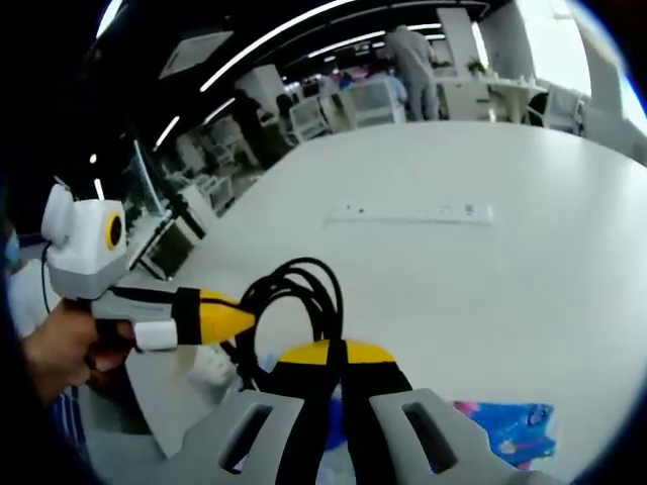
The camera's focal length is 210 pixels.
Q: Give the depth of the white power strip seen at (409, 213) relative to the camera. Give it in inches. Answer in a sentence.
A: Looking through the camera, the white power strip seen at (409, 213) is about 13.6 in away.
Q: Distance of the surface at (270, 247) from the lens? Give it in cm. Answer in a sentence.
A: In this image, the depth of the surface at (270, 247) is roughly 41.6 cm.
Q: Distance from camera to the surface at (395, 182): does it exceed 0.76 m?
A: No.
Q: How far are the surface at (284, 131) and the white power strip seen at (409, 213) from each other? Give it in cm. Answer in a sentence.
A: Going straight from the surface at (284, 131) to the white power strip seen at (409, 213) covers 279.0 cm.
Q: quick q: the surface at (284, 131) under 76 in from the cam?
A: No.
